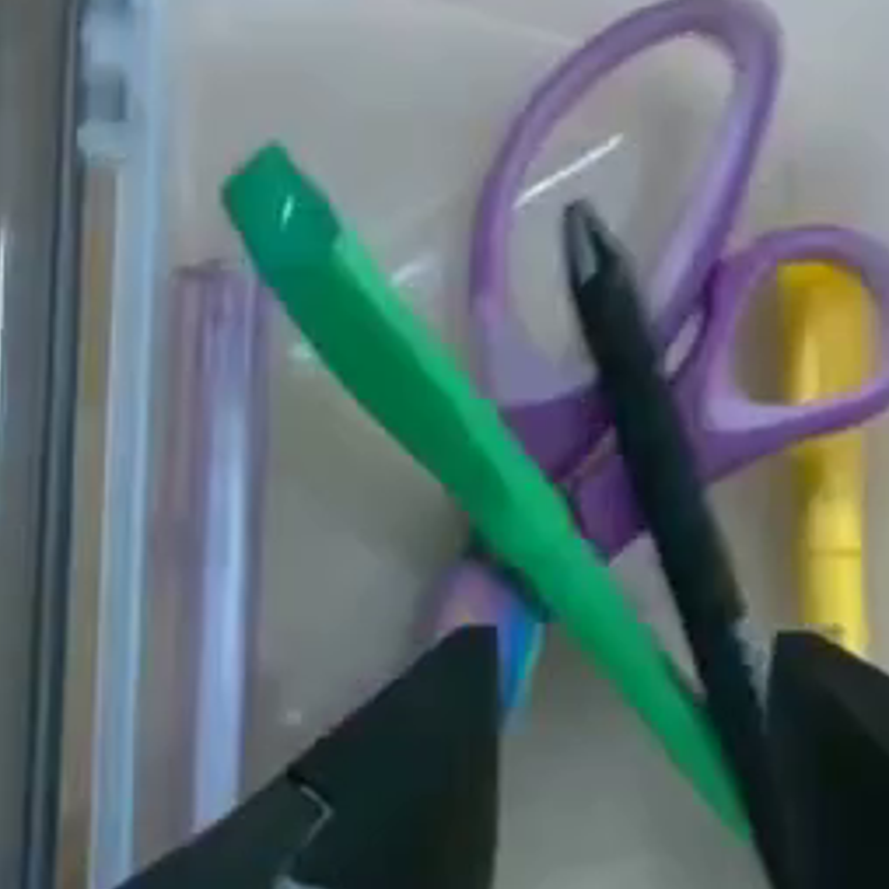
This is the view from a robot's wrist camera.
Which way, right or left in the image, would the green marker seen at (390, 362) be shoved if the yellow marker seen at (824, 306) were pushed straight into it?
left
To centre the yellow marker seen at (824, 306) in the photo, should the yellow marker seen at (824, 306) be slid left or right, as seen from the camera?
left
